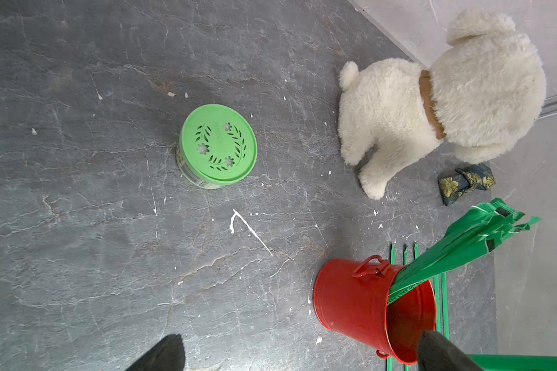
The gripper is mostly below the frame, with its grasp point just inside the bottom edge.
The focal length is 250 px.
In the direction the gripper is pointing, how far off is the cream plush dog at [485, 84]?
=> 22.0 cm
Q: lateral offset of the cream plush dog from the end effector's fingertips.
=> 19.0 cm right
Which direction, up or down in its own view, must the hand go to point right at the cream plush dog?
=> up
